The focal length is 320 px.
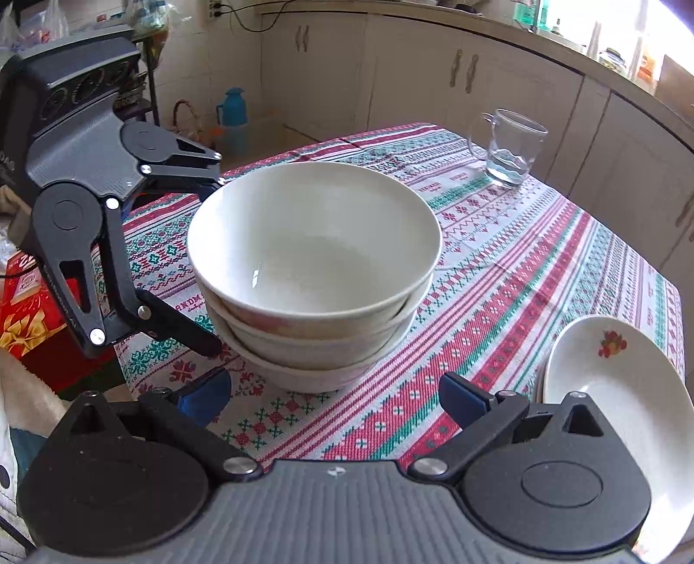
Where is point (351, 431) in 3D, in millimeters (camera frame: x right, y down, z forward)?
(8, 72, 165)

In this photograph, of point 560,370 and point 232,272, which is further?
point 560,370

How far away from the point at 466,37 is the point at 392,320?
108.8 cm

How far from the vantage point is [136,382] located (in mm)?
171

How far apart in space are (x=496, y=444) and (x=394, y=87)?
4.212ft

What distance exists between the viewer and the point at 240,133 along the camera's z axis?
1.441m

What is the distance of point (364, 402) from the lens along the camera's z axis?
0.581 feet

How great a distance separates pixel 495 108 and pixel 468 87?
0.113m

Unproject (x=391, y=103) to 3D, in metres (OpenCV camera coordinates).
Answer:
(0.216, -0.751, 1.074)

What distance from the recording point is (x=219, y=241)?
0.148 m

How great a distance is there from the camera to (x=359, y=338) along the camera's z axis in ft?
0.388

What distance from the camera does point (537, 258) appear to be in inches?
11.37

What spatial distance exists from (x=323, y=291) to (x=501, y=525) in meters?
0.148

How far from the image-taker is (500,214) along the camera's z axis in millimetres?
337

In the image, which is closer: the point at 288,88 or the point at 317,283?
the point at 317,283

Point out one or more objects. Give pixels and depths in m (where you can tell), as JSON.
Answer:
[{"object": "red box", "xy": [26, 313]}, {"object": "blue thermos", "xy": [232, 117], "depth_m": 1.400}]

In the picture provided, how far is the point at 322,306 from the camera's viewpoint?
6.69 inches

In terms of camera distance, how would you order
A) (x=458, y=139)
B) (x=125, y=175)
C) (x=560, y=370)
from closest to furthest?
(x=125, y=175)
(x=560, y=370)
(x=458, y=139)
